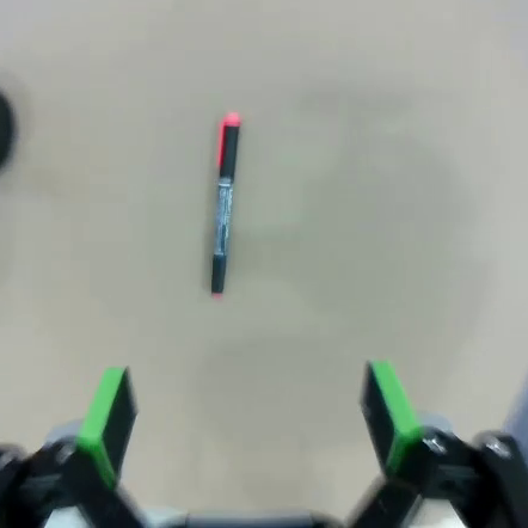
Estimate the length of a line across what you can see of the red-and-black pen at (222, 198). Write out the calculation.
True size ≈ 13.7 cm
Edges: (214, 294), (231, 112)
Size in the image = √((231 − 214)² + (294 − 112)²) = 183 px
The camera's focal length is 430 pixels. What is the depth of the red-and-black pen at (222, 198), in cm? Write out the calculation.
Depth = focal length × true size / size in the image = 430 × 13.7 / 183 = 32.2 cm
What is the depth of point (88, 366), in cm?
35.4
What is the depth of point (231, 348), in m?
0.35
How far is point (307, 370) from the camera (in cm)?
35.5
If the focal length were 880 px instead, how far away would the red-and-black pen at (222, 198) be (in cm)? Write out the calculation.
Depth = focal length × true size / size in the image = 880 × 13.7 / 183 = 65.9 cm
